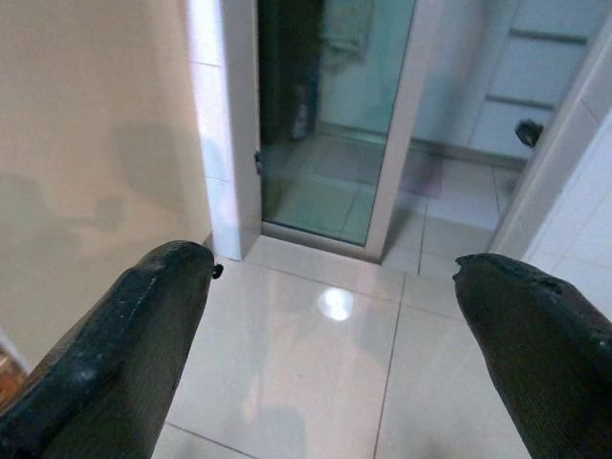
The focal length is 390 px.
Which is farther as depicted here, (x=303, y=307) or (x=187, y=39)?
(x=303, y=307)

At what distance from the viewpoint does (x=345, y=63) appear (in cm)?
87.6

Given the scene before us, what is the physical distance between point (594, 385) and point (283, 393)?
0.827 metres

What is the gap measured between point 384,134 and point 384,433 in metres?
0.657

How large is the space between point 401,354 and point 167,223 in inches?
23.77

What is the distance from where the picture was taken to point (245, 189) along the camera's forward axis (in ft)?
3.245

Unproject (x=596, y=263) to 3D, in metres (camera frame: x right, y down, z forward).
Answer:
(0.584, 0.077, 0.776)

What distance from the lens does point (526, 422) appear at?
0.077 metres

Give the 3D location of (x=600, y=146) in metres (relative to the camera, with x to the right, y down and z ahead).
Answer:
(0.491, -0.132, 0.645)

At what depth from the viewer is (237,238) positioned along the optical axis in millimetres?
1038

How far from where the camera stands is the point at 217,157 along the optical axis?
0.890m

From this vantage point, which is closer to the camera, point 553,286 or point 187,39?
point 553,286

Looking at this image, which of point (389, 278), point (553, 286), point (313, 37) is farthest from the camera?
point (389, 278)

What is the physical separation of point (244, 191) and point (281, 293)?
0.917 ft

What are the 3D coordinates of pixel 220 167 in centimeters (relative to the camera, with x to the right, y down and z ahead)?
(-20.4, -13.6, 90.7)

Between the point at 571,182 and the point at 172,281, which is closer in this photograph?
the point at 172,281

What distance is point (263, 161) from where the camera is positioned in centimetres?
107.7

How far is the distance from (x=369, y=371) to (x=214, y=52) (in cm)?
74.1

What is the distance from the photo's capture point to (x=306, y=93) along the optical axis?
937 millimetres

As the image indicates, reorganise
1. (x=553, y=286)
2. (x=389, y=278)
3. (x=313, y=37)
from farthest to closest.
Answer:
(x=389, y=278), (x=313, y=37), (x=553, y=286)

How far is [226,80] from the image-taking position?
777 millimetres

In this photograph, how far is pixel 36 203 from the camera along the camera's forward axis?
513mm

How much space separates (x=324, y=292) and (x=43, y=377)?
97.4 centimetres
